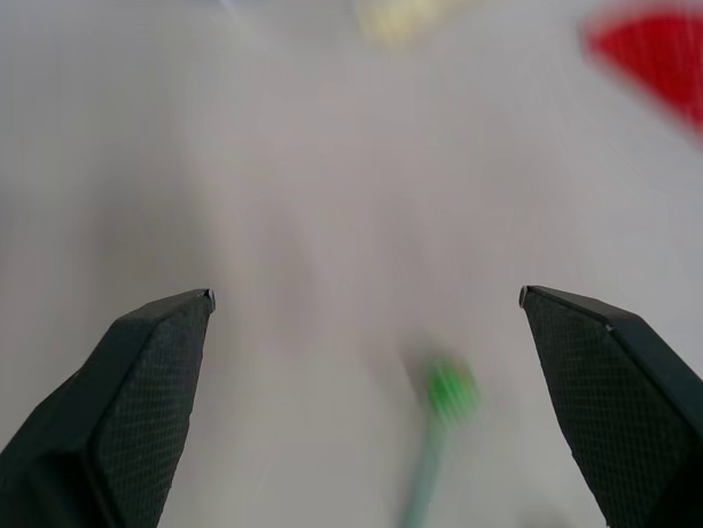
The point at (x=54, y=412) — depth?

0.058 metres, roughly.

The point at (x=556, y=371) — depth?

0.088 metres, roughly.

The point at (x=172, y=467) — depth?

0.078 metres, roughly.

